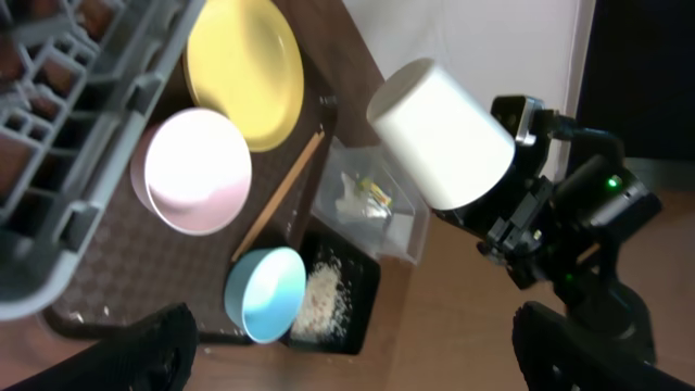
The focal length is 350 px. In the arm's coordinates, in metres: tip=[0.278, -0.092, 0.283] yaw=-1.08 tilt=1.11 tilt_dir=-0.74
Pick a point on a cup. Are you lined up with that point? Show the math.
Cup: pixel (441, 129)
Going straight down, the gripper lands: left of the picture
Gap right in the picture ≈ 0.148 m
Gap up in the picture ≈ 0.056 m
Picture right, in the arm's axes = (cos(yaw), sin(yaw)) = (cos(-1.08), sin(-1.08)) = (0.471, -0.882)
Picture up, in the arm's axes = (-sin(yaw), cos(yaw)) = (0.882, 0.471)
Move = gap right * picture right + gap up * picture up = 0.148 * (0.471, -0.882) + 0.056 * (0.882, 0.471) = (0.119, -0.104) m
Target = tip + move = (0.278, -0.092) + (0.119, -0.104) = (0.397, -0.196) m
Length of the move = sqrt(0.119^2 + (-0.104)^2) = 0.158 m
Lined up (within 0.02 m)? 0.158 >= 0.02, so no
